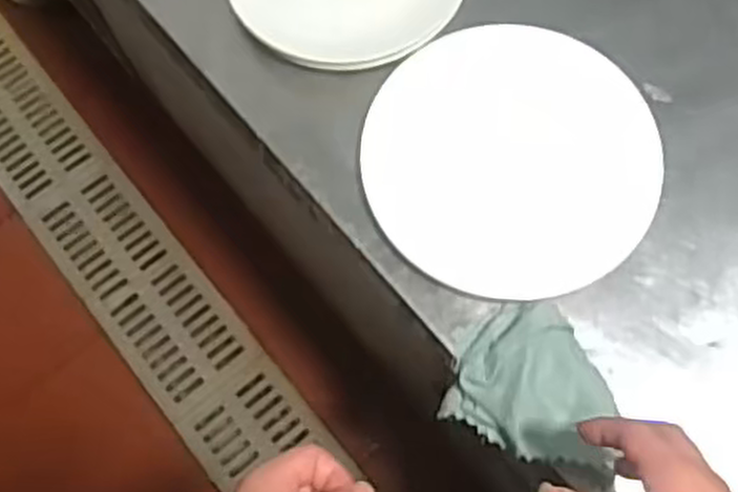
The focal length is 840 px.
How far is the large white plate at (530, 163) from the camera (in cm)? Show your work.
Endpoints: (358, 166), (665, 166)
Real size ≈ 26.5 cm
Apparent size = 665 - 358 = 307 px
Distance from the camera = focal length * real size / apparent size = 840 * 26.5 / 307 = 72.5 cm
